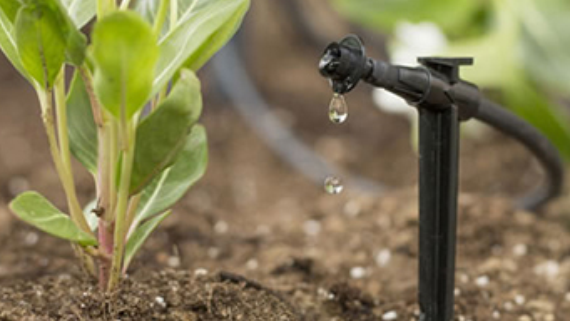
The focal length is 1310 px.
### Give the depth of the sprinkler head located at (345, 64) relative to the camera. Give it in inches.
About 11.8 in.

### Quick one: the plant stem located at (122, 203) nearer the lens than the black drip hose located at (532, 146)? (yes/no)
Yes.

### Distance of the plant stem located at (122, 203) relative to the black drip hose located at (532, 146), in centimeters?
Straight line: 12.1 cm.

